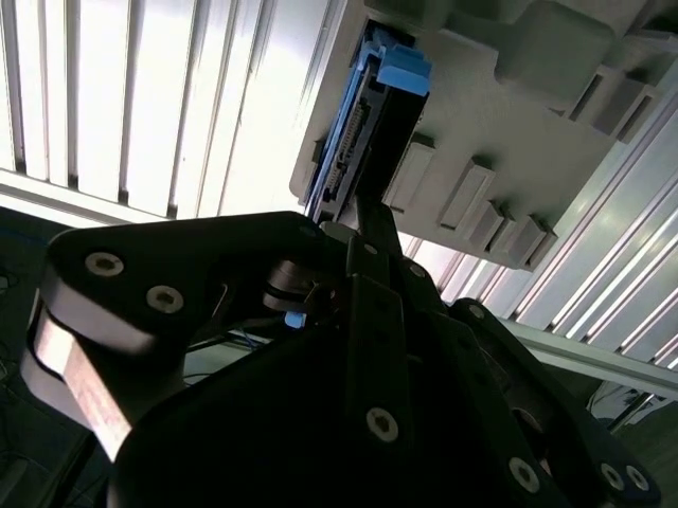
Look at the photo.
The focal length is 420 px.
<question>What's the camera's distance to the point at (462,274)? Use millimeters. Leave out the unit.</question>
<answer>363</answer>
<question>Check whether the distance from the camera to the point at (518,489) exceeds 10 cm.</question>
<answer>No.</answer>
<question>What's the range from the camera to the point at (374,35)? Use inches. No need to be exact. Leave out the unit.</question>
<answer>8</answer>
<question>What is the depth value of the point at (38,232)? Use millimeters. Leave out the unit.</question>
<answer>1326</answer>
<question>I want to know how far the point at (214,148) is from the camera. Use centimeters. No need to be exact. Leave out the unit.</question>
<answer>31</answer>
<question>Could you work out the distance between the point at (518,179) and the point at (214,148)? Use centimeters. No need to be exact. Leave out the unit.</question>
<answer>23</answer>
